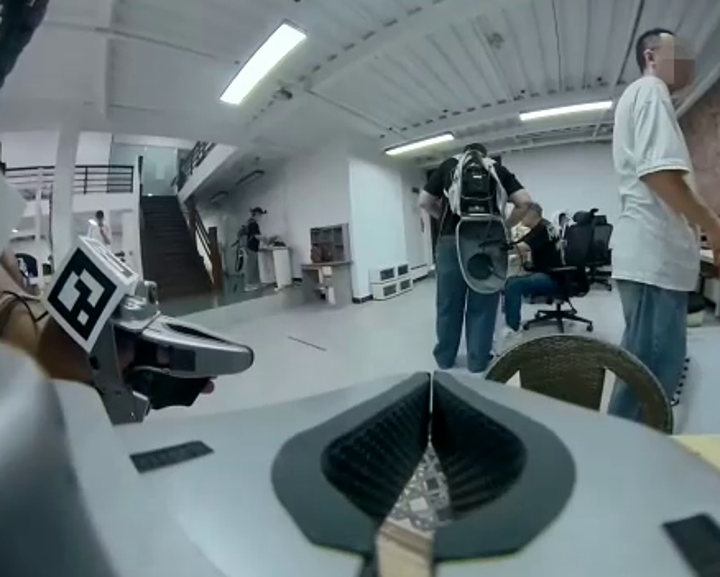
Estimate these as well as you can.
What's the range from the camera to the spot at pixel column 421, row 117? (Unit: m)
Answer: It's roughly 3.2 meters from the lens.
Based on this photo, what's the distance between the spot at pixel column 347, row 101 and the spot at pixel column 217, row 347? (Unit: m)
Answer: 3.5 meters or so.
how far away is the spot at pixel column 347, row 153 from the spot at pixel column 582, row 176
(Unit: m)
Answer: That's roughly 4.1 meters.
